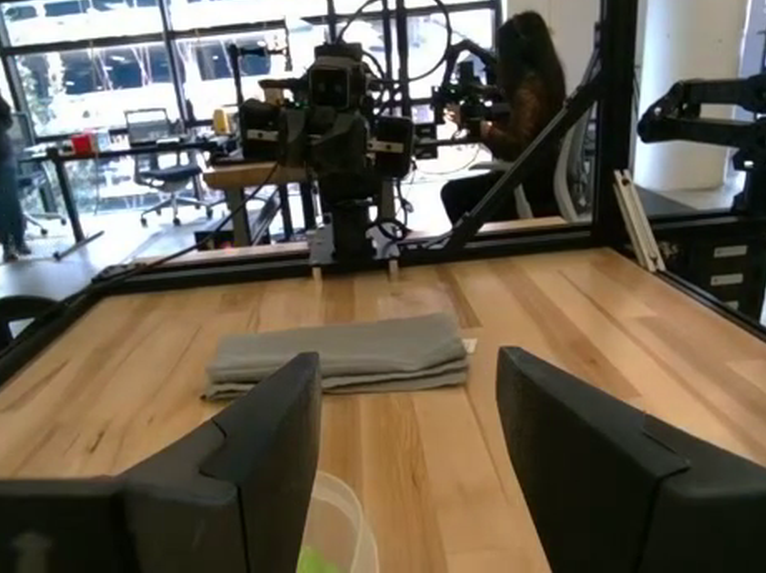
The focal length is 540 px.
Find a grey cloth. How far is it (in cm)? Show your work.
Location: (389, 356)
Endpoints: (208, 375), (464, 348)
Span in the image = √((464 − 208)² + (375 − 348)²) = 257 px
Actual span ≈ 22.7 cm
Depth = focal length × actual span ÷ span in the image = 540 × 22.7 ÷ 257 = 47.7 cm
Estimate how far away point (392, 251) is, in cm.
75.8
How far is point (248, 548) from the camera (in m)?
0.062
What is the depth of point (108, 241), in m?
4.566
